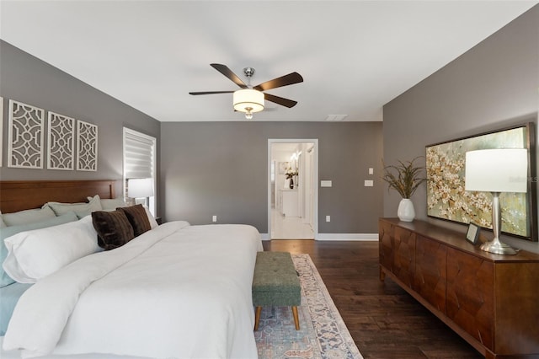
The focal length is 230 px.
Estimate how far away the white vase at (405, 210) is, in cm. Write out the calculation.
Endpoints: (406, 198), (406, 222)
Physical span ≈ 28.2 cm
Span in pixels = 222 - 198 = 24 px
Distance from the camera = focal length × physical span / span in pixels = 230 × 28.2 / 24 = 270.2 cm
